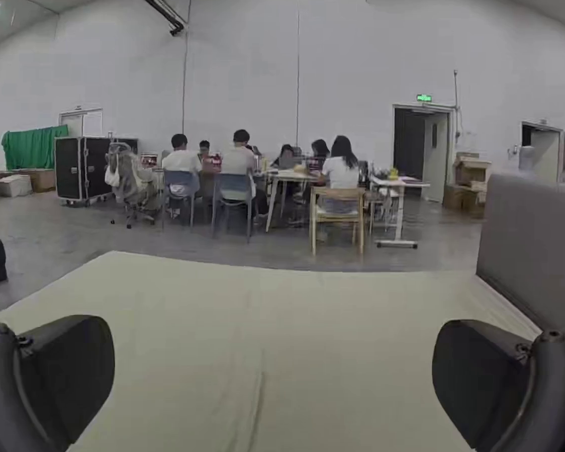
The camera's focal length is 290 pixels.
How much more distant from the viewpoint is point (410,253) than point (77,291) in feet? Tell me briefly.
Around 6.8 feet deeper.
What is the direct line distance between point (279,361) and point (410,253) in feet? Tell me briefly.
approx 8.9 feet
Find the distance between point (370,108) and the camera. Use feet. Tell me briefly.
18.2 feet.
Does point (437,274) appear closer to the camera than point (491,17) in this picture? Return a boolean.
true
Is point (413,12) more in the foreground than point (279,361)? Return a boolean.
false
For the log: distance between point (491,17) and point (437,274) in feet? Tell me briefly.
Best guess: 25.5 feet.
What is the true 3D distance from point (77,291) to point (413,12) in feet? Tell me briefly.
Straight line: 24.6 feet.
